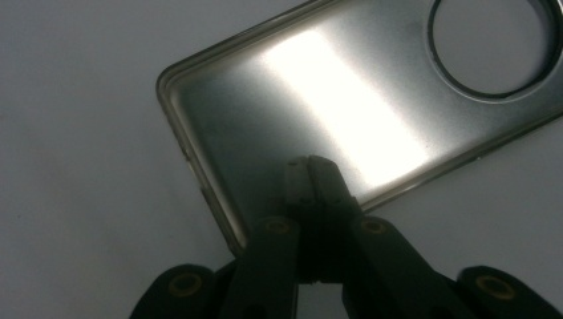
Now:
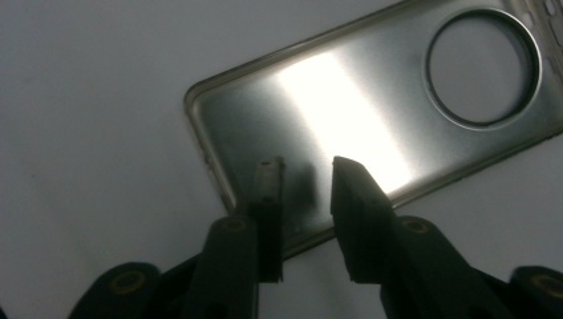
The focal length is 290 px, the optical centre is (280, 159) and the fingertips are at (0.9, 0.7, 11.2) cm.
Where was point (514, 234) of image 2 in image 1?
out of view
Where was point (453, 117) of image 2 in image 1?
[463, 90]
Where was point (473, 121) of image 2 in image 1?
[488, 93]
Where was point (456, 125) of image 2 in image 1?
[467, 99]
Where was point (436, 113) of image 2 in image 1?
[443, 86]
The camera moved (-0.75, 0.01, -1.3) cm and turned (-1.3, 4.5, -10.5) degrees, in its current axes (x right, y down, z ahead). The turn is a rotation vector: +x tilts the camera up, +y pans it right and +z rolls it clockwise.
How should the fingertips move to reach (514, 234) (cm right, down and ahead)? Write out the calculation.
Match in image 1: out of view, so can't triangulate
Estimated depth ≈ 15.5 cm
Right of the camera = (x - centre x) × depth / focal length = (514 - 280) × 15.5 / 290 = 12.5 cm
Down from the camera = (y - centre y) × depth / focal length = (234 - 159) × 15.5 / 290 = 4.0 cm
From the fingertips = (right, down, depth) - fingertips = (12.5, 4.0, 15.5) - (0.9, 0.7, 11.2) = (11.6, 3.3, 4.3) cm
Between the fingers? no
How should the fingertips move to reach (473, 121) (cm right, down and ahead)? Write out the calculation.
Match in image 1: (488, 93)
Lens distortion: small
Without the rotation = (488, 93) rotated by (1.3, -4.5, 10.5) degrees = (465, 125)
Parallax in x = 465 - 473 = -8 px, too small to triangulate
Estimated depth ≈ 15.1 cm
Right of the camera = (x - centre x) × depth / focal length = (473 - 280) × 15.1 / 290 = 10.0 cm
Down from the camera = (y - centre y) × depth / focal length = (121 - 159) × 15.1 / 290 = -2.0 cm
From the fingertips = (right, down, depth) - fingertips = (10.0, -2.0, 15.1) - (0.9, 0.7, 11.2) = (9.1, -2.7, 3.9) cm
Between the fingers? no
